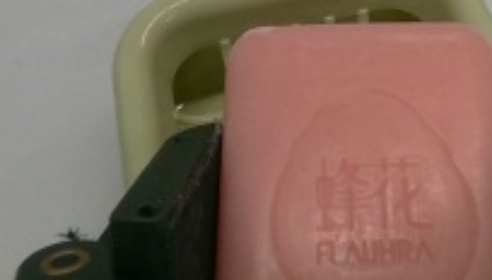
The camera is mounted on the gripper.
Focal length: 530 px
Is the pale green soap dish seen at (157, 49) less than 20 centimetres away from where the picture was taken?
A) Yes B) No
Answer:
A) Yes
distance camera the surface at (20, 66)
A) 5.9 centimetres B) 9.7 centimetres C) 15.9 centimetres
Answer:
C) 15.9 centimetres
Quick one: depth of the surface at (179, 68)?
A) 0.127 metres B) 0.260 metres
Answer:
A) 0.127 metres
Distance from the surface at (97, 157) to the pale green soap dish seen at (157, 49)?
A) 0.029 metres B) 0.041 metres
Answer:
B) 0.041 metres
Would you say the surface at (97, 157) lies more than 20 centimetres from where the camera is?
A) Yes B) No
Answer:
B) No
